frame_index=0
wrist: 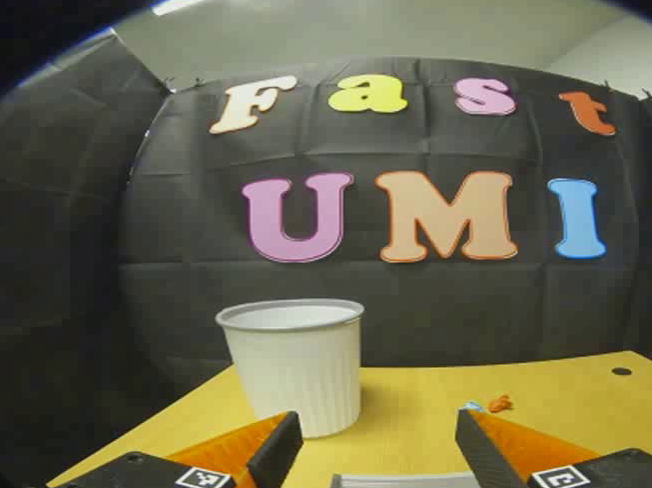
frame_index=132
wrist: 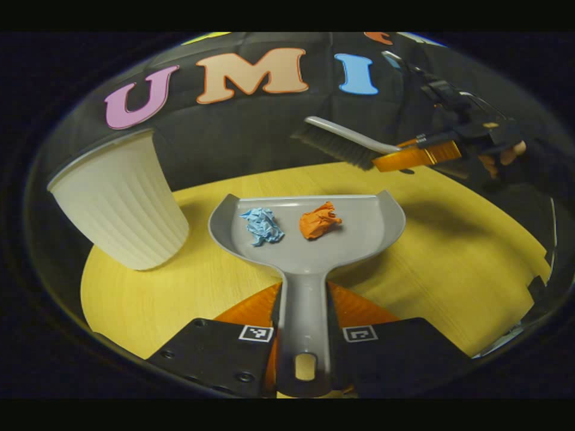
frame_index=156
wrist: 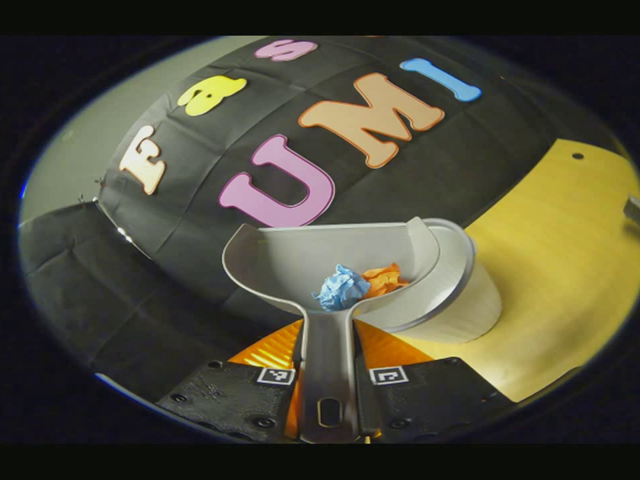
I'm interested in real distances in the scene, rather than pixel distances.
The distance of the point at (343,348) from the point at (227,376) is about 6.0 cm.
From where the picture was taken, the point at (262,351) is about 8.9 cm away.
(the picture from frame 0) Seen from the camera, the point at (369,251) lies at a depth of 60.9 cm.
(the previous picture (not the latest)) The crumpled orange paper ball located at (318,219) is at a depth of 19.6 cm.
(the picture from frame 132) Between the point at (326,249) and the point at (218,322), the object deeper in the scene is the point at (326,249).
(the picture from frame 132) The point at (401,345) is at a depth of 4.8 cm.
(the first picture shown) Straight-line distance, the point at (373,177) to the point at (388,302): 28.4 cm.
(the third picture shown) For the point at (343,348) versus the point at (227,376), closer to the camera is the point at (227,376).
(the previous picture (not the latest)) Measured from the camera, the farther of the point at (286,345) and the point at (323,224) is the point at (323,224).
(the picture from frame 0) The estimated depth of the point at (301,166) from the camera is 66.1 cm.
